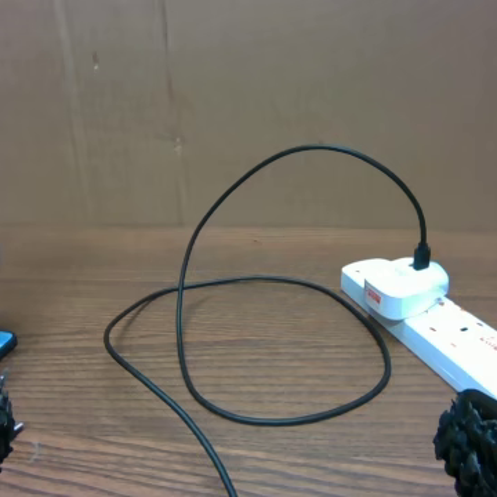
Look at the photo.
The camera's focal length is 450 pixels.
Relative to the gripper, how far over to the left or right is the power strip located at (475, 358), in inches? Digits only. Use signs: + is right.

7.0

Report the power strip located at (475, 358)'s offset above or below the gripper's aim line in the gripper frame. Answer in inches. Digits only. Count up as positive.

-5.6

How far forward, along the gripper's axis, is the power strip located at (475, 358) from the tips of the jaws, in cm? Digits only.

19.8

